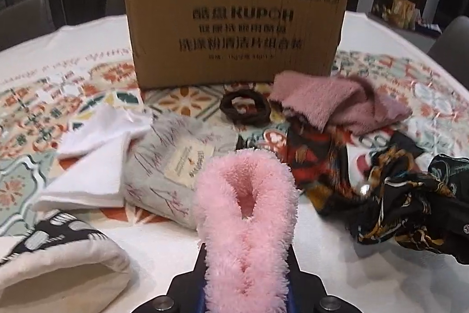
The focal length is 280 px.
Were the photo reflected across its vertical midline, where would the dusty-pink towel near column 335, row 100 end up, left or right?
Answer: left
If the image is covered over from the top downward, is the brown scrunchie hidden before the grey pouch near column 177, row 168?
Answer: yes
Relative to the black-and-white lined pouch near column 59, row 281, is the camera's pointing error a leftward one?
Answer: no
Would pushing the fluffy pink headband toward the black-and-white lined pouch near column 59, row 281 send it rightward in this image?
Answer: no
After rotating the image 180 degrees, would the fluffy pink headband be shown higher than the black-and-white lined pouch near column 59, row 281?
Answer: no
